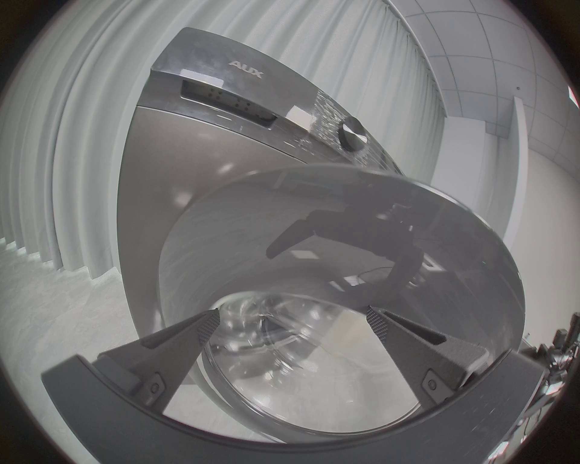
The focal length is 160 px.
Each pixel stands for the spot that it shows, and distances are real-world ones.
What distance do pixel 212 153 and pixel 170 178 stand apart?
6.0 cm

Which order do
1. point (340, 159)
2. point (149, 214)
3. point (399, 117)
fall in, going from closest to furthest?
point (149, 214) < point (340, 159) < point (399, 117)

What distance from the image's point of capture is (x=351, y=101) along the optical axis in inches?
29.67

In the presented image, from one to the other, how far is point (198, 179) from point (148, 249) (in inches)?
4.73

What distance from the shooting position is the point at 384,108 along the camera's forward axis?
0.889m

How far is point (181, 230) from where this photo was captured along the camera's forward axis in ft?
0.600

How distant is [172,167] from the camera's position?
0.495 feet

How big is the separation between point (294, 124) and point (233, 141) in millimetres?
84

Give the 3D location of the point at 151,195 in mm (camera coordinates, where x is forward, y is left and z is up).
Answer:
(151, 168, 44)

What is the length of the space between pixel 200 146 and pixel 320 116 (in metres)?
0.172

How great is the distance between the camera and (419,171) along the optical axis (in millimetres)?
1447

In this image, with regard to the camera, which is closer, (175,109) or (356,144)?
(175,109)

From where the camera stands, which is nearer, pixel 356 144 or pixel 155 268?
pixel 155 268

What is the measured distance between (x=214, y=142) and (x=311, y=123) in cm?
13.5

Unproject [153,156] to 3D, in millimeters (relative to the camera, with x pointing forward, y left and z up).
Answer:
(136, 157, 87)

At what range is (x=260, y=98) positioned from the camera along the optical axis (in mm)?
154

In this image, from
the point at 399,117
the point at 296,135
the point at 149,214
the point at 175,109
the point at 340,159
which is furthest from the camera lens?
the point at 399,117

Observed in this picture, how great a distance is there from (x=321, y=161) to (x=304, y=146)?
3.8cm

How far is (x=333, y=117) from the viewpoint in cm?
21.2

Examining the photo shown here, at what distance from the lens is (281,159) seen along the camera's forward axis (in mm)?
205

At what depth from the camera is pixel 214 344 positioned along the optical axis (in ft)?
0.996

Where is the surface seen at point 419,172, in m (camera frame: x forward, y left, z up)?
(1.455, -1.552, 0.709)
